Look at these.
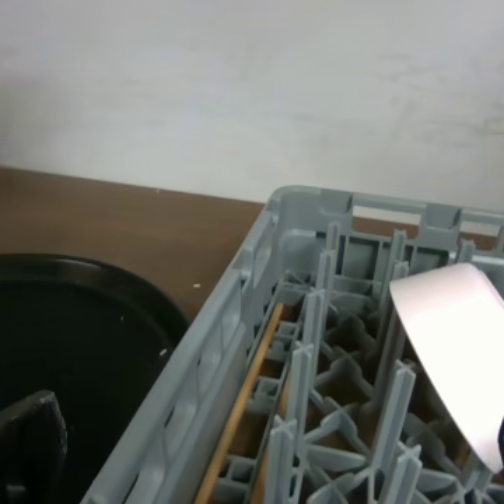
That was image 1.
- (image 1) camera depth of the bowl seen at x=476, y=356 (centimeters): 22.8
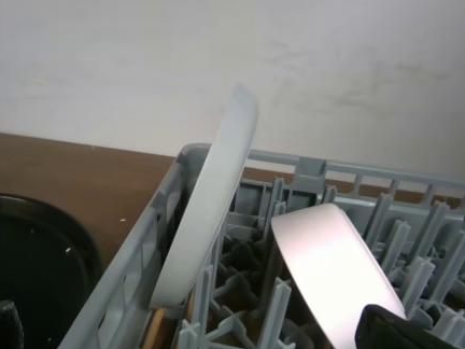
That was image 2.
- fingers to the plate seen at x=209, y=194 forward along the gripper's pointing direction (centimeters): 12.0
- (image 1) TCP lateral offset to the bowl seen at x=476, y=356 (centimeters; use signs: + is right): 10.0
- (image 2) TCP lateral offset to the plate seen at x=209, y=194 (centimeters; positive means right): 1.4
